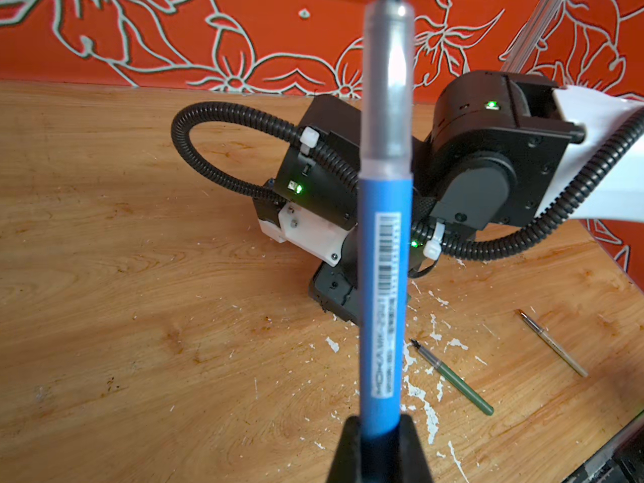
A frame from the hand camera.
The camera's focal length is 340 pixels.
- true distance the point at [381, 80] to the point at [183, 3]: 63.8 cm
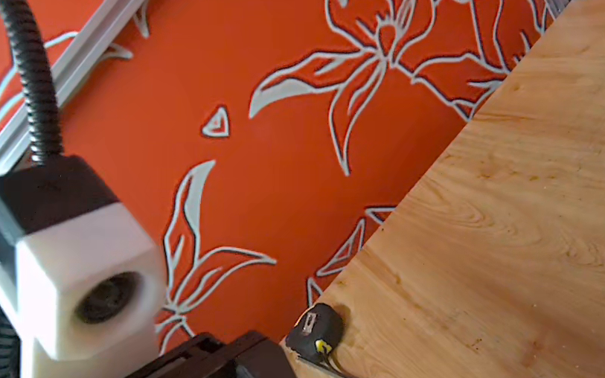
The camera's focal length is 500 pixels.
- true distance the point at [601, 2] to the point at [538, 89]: 14.4 cm
